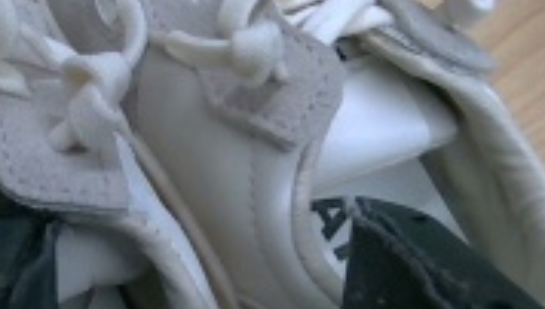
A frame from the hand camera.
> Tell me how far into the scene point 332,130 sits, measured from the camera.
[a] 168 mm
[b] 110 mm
[b]
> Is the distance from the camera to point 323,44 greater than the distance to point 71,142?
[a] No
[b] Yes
[b]
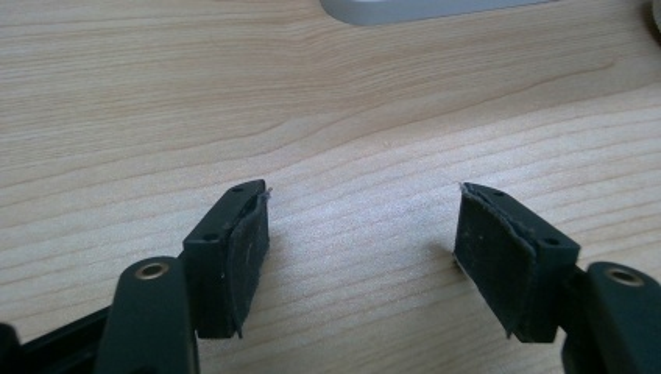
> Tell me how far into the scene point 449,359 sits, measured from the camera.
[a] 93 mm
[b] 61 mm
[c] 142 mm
[a]
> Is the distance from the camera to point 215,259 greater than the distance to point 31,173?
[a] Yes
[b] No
[b]
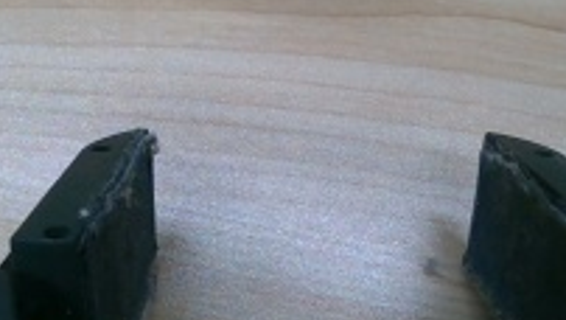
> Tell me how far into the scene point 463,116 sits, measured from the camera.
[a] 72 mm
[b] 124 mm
[b]
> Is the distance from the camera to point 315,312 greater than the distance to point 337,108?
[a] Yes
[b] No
[b]
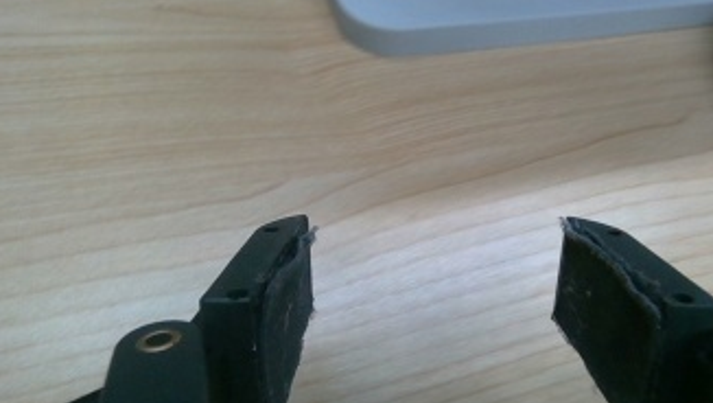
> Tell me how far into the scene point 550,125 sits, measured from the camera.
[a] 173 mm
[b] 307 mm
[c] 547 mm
[a]
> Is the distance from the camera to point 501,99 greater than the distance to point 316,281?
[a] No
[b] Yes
[b]
